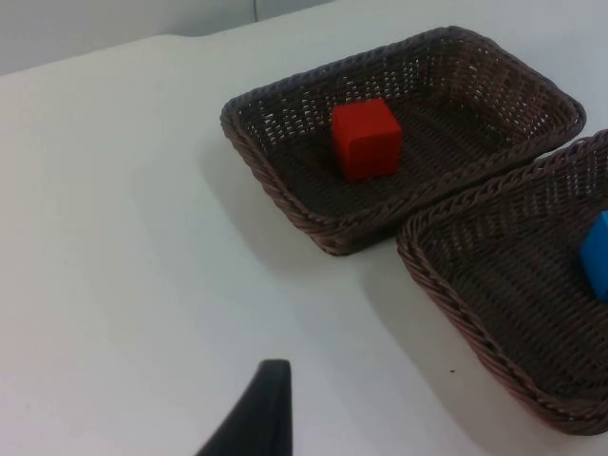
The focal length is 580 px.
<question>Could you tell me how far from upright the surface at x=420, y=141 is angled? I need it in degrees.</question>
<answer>around 89 degrees</answer>
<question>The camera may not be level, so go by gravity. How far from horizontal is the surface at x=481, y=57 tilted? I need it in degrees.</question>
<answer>around 61 degrees</answer>
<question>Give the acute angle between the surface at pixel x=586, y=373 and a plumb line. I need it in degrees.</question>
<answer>around 90 degrees</answer>
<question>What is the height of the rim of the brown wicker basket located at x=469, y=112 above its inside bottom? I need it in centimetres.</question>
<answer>around 5.6cm</answer>
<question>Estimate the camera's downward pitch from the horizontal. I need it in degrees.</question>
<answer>around 48 degrees</answer>
